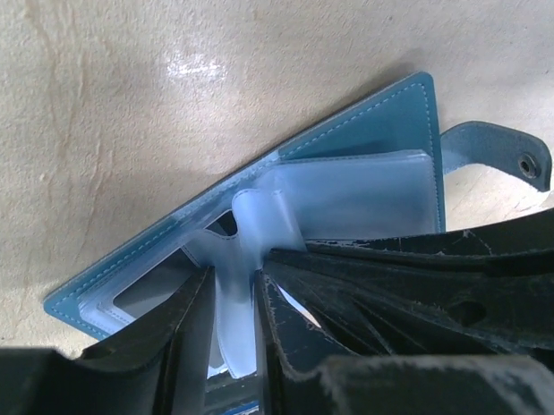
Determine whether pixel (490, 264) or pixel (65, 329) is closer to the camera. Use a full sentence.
Checking pixel (490, 264) against pixel (65, 329), the one with less depth is pixel (490, 264).
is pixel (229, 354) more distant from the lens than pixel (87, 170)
yes
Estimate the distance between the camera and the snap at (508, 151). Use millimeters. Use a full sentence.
Seen from the camera, the snap at (508, 151) lies at a depth of 147 millimetres.
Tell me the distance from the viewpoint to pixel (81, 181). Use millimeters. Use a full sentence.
Pixel (81, 181) appears at a camera distance of 111 millimetres.
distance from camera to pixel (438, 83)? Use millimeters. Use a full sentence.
The z-distance from the camera to pixel (438, 83) is 155 millimetres.
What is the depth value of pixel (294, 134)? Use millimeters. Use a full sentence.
The depth of pixel (294, 134) is 138 millimetres.
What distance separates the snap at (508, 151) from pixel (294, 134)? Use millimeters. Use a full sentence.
The vector from the snap at (508, 151) to pixel (294, 134) has a length of 81 millimetres.
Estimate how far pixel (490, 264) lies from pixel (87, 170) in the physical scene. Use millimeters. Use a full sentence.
The 3D distance between pixel (87, 170) and pixel (490, 264) comes to 123 millimetres.
